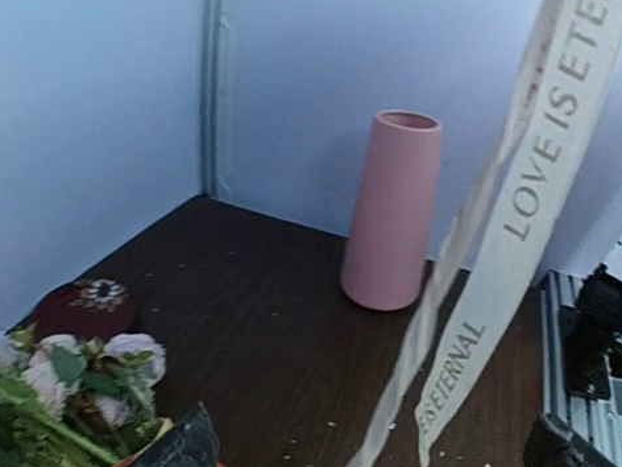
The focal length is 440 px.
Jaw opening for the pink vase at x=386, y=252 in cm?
10.2 cm
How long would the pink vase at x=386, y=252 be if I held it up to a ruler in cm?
27.9 cm
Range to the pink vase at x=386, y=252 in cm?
59.0 cm
